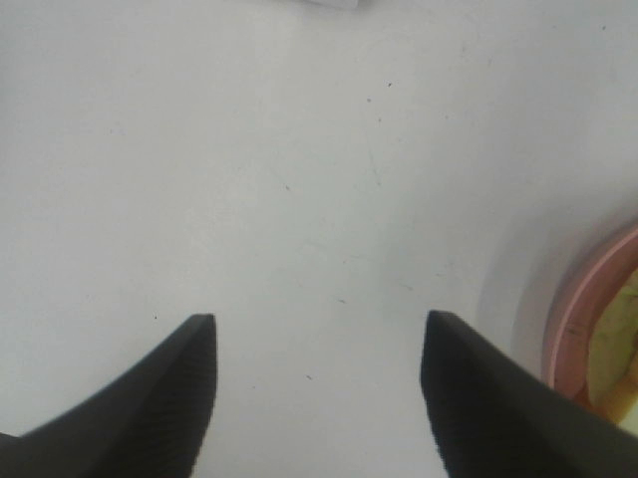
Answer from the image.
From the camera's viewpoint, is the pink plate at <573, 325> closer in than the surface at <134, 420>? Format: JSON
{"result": false}

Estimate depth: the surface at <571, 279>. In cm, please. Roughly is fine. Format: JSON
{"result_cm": 33}

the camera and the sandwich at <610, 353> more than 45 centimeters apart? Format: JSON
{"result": false}

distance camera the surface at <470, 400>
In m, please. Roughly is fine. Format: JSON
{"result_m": 0.09}

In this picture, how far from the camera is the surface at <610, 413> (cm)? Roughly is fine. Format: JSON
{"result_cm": 28}

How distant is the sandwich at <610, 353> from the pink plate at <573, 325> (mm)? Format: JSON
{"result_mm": 25}

